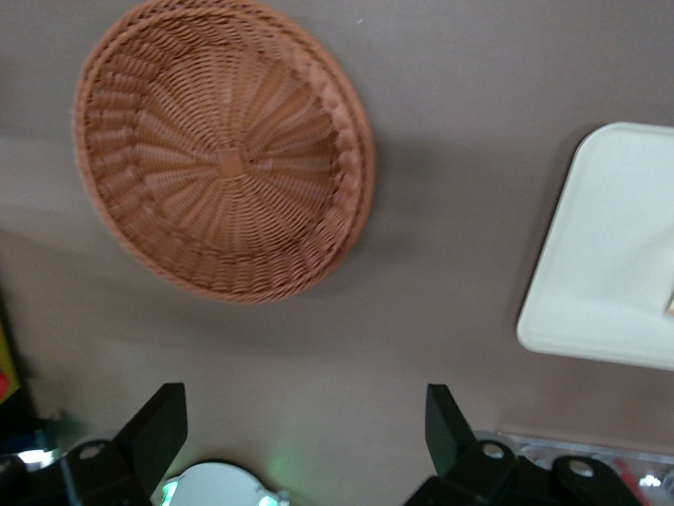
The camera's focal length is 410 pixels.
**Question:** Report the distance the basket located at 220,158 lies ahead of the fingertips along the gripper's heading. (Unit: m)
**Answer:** 0.291 m

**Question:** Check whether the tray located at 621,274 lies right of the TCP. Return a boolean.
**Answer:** true

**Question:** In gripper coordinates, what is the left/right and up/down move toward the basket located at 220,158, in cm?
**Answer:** left: 11.2 cm, up: 11.1 cm

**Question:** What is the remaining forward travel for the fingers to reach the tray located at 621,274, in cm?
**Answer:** 29.1 cm

